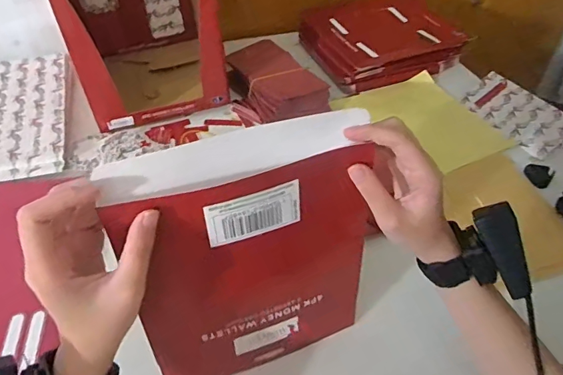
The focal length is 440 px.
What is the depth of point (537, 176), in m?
0.642
